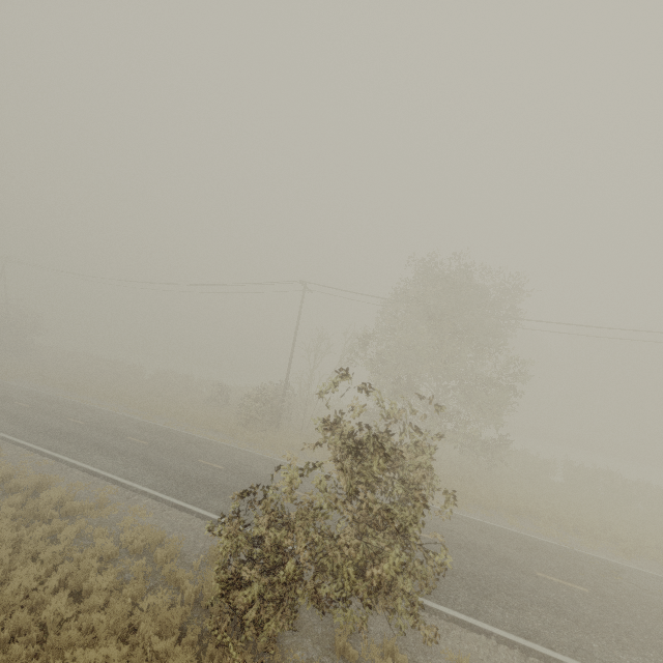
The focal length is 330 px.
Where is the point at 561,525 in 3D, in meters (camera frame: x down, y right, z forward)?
(9.85, 11.69, 16.81)

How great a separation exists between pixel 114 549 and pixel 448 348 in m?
18.4

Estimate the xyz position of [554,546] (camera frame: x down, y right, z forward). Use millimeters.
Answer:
(9053, 9402, 13961)

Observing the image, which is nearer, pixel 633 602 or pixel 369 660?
pixel 369 660

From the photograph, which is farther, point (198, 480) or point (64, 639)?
point (198, 480)

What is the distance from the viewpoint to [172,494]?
13125 millimetres

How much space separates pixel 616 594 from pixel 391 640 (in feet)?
29.5

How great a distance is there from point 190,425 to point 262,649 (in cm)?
1950

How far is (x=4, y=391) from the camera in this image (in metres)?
24.1

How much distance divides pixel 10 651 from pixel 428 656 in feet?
27.7

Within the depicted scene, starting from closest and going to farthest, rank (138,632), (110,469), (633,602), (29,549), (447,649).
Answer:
(138,632) → (447,649) → (29,549) → (633,602) → (110,469)

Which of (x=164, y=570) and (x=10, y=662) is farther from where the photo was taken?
(x=164, y=570)

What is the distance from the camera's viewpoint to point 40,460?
14.6 m

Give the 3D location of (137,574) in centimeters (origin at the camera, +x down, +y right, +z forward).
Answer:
(620, -496, 846)

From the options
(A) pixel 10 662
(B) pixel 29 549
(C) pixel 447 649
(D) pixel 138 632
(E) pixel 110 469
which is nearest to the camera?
(A) pixel 10 662

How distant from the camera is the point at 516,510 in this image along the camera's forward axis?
17.2 metres

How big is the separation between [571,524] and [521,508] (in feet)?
6.94

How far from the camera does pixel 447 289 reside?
21.6 meters
